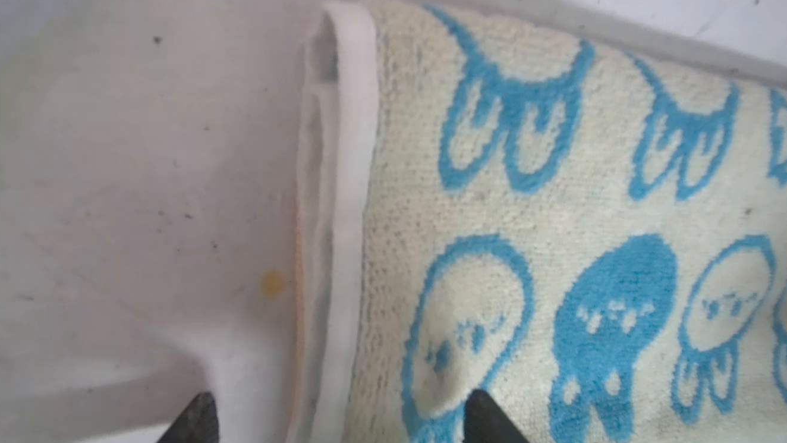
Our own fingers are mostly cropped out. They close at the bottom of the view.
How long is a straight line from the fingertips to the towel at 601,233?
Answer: 8.2 centimeters in a straight line.
